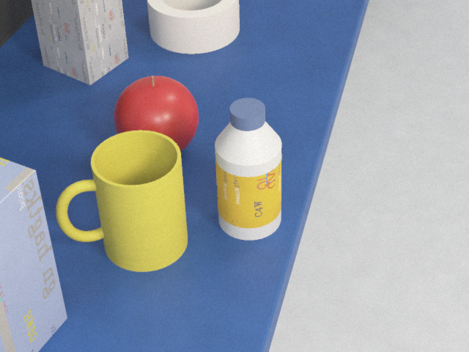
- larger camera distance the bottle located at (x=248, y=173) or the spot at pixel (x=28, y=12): The spot at pixel (x=28, y=12).
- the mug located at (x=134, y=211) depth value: 31 inches.
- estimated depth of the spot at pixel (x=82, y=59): 40 inches.
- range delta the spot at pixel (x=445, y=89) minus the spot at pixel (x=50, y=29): 56 inches.
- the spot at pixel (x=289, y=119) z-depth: 39 inches.
